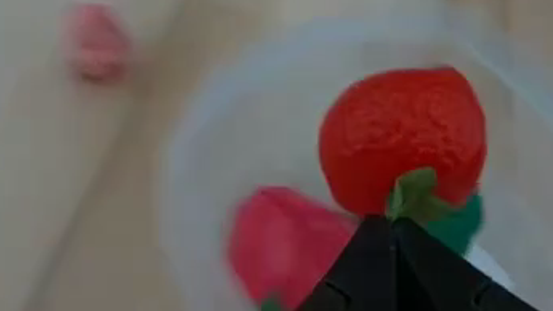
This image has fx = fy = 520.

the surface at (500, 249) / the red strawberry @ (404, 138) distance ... 15.4 cm
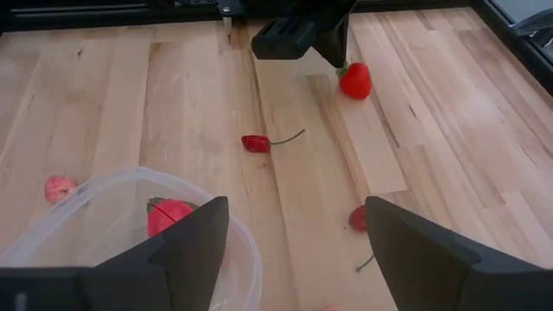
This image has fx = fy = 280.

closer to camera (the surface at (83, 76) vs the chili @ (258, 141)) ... The chili @ (258, 141)
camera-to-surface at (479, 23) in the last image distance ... 45.0 cm
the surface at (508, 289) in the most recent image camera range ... 5.0 cm
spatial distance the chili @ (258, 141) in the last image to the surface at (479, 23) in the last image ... 43.2 cm
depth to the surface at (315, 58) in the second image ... 38.5 cm
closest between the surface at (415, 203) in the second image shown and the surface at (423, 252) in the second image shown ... The surface at (423, 252) in the second image shown
